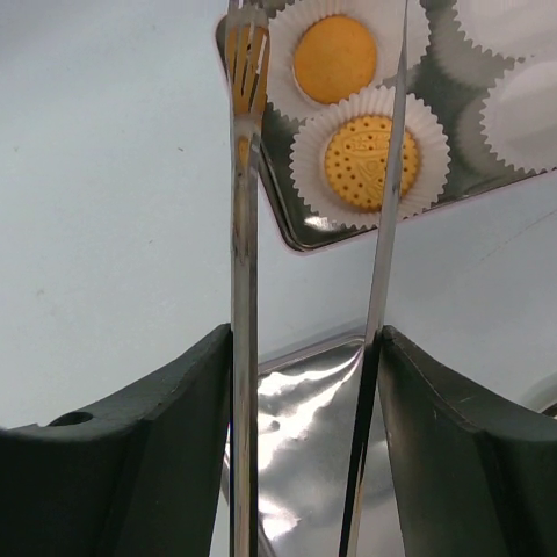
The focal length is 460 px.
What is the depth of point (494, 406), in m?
0.081
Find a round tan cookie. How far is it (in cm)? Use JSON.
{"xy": [335, 51], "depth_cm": 23.3}
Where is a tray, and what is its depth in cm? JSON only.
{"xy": [312, 231], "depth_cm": 25.3}
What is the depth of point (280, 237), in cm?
25.8
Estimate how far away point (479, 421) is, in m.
0.072
